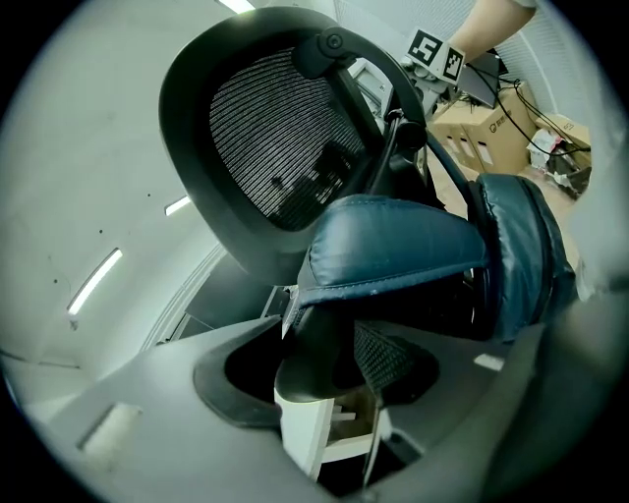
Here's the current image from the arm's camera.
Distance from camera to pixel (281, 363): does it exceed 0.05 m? Yes
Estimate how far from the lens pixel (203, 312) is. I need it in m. Roughly 0.485 m
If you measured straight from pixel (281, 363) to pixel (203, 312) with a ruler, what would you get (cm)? Roughly 61.6 cm
